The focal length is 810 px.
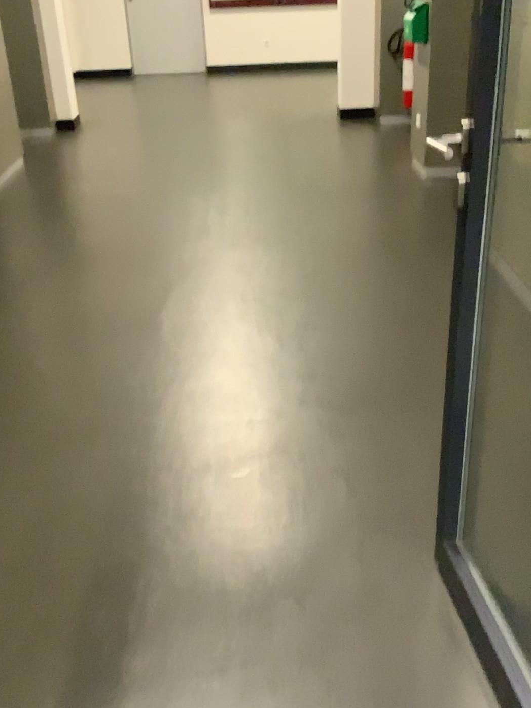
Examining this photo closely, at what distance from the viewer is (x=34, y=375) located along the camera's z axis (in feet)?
10.3

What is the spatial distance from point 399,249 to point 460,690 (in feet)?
9.55

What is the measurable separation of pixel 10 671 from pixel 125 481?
0.75m

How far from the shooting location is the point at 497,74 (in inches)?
59.6

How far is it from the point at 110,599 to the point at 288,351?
1.45m

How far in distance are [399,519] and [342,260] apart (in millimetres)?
2159

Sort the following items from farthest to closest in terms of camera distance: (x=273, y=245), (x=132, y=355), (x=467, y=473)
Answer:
1. (x=273, y=245)
2. (x=132, y=355)
3. (x=467, y=473)

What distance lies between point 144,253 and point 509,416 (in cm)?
286

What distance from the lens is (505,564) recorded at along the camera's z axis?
200 cm

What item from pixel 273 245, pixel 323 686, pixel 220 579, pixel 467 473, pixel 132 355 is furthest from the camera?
pixel 273 245

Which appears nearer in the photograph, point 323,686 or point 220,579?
point 323,686

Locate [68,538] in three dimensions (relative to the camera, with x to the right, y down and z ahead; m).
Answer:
(-0.54, 0.50, 2.22)

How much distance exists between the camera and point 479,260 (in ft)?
5.45

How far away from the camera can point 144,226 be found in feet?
15.8

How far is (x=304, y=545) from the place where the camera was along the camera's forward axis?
6.98 feet

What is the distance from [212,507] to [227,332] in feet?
3.99

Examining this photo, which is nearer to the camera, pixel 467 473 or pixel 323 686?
pixel 323 686

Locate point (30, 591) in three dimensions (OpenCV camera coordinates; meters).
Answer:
(-0.58, 0.59, 2.02)

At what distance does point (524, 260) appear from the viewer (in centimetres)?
325

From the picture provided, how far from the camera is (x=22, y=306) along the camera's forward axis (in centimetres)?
379

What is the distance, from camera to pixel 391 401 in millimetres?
2802

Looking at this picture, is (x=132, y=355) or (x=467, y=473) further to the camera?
(x=132, y=355)

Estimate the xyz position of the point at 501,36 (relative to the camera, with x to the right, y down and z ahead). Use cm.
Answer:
(43, -57, 148)
